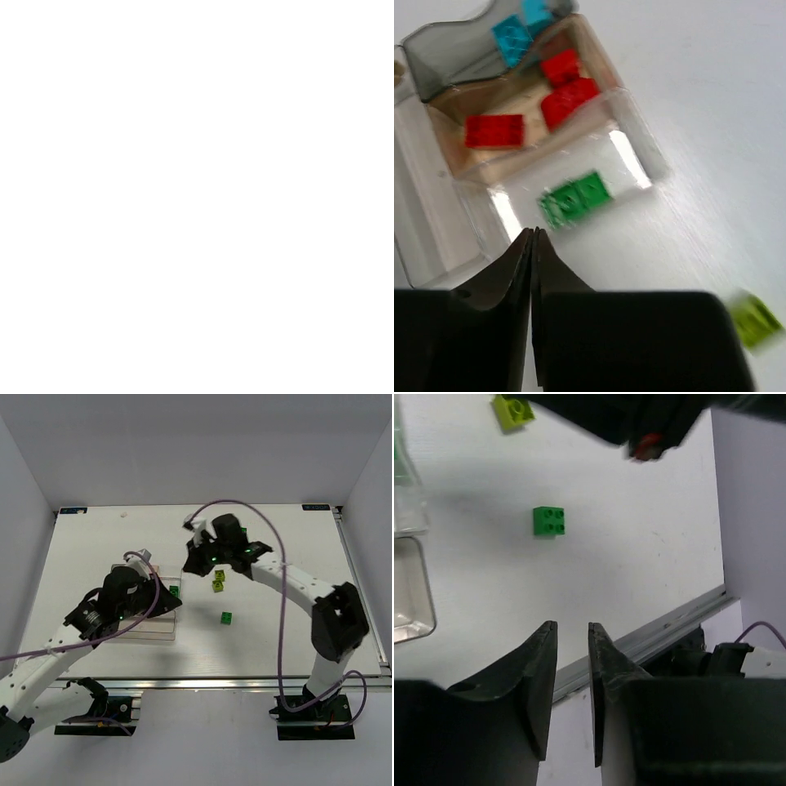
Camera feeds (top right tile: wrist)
| the green lego at (x=572, y=198) depth | 11 inches |
